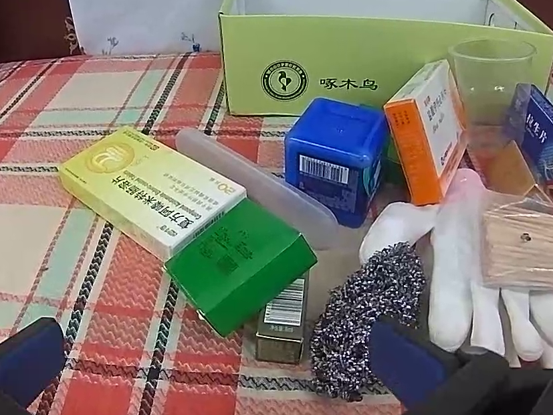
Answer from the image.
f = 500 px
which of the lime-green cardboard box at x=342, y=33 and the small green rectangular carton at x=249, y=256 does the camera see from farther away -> The lime-green cardboard box, it's more distant.
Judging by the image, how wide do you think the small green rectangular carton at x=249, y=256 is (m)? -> Around 0.060 meters across.
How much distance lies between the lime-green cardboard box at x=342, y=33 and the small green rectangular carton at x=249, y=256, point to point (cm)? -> About 20.4 centimeters, straight-line.
